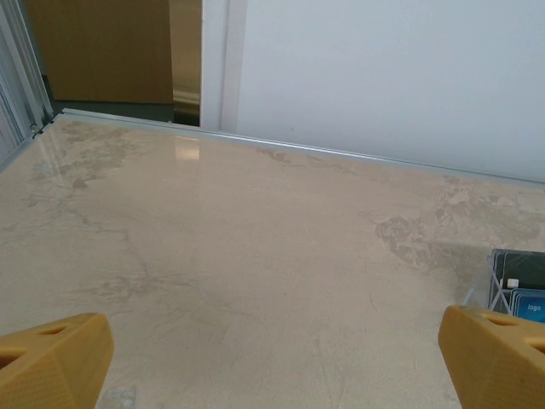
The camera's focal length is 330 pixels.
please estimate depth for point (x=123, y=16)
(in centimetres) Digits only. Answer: 170.3
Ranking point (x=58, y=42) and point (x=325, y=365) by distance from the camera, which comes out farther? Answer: point (x=58, y=42)
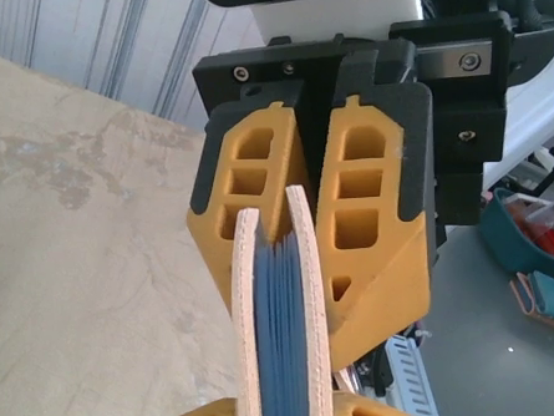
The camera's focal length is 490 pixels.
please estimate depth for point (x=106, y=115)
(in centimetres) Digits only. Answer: 58.2
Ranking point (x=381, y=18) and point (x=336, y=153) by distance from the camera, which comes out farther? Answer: point (x=381, y=18)
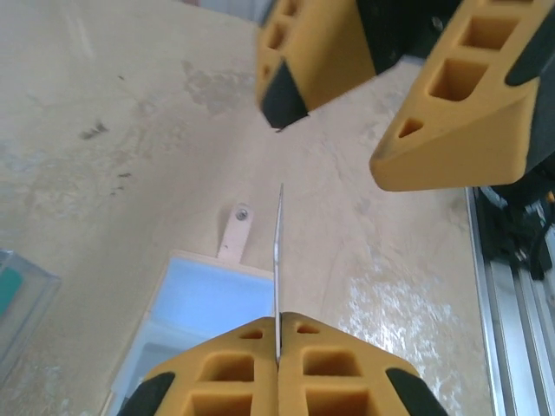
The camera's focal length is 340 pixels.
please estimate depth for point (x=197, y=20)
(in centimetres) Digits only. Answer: 53.5
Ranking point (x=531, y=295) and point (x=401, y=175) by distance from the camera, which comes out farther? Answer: point (x=531, y=295)
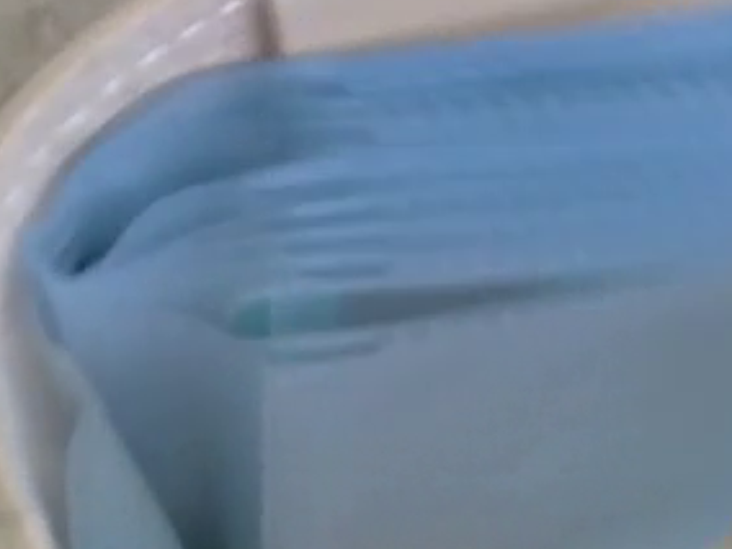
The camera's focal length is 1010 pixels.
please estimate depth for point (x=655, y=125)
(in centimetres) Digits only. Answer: 6.0
